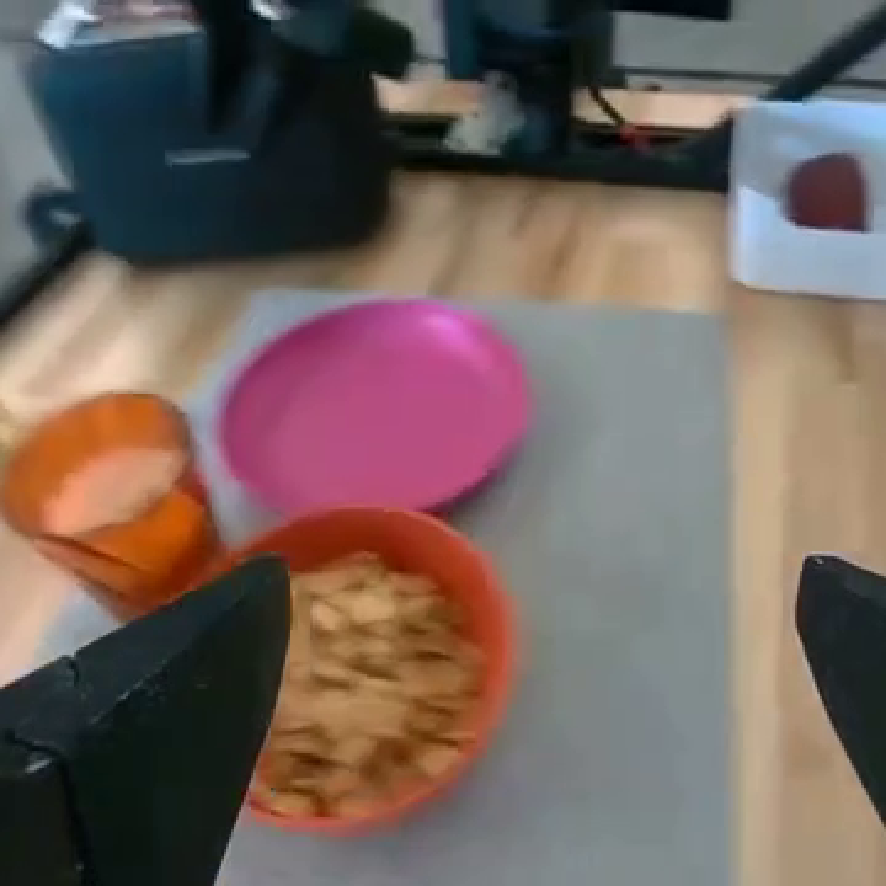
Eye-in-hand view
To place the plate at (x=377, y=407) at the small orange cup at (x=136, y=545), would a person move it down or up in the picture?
Down.

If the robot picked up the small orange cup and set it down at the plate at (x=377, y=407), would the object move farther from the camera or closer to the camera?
Farther.

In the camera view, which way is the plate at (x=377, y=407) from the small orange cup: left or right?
Right.

